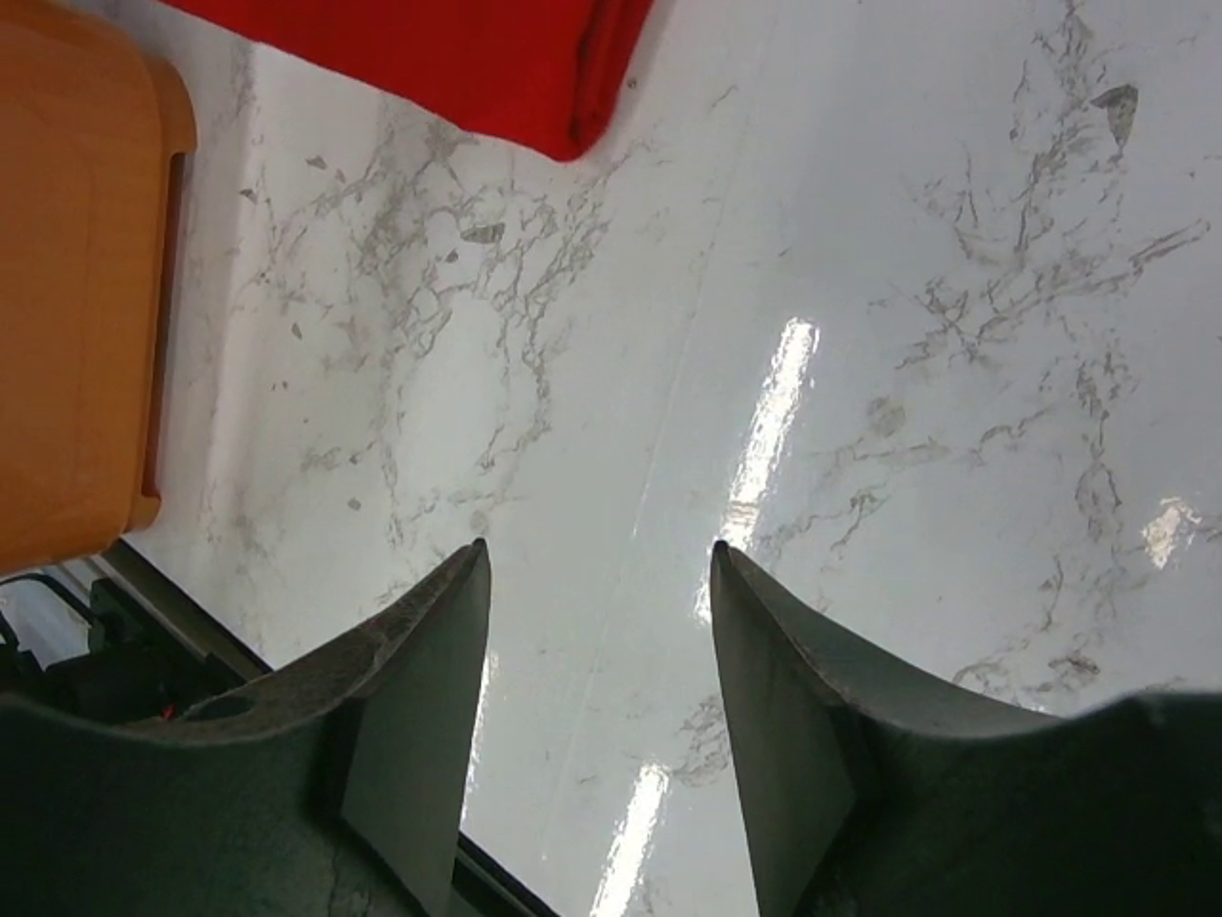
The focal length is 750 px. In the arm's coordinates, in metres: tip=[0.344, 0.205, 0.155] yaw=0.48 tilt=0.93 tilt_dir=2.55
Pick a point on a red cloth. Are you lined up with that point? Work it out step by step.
Red cloth: pixel (527, 71)
Spot straight below the gripper: (815, 489)
Offset right in the picture ≈ -0.100 m
Offset up in the picture ≈ 0.157 m
Picture right, in the arm's axes = (cos(yaw), sin(yaw)) = (cos(0.48), sin(0.48)) = (0.887, 0.462)
Picture up, in the arm's axes = (-sin(yaw), cos(yaw)) = (-0.462, 0.887)
Move = offset right × picture right + offset up × picture up = -0.100 × (0.887, 0.462) + 0.157 × (-0.462, 0.887) = (-0.161, 0.093) m
Target = tip + move = (0.344, 0.205) + (-0.161, 0.093) = (0.183, 0.298) m
Distance to move = √((-0.161)² + 0.093²) = 0.186 m
Lined up (within 0.02 m)? 0.186 ≥ 0.02, so no
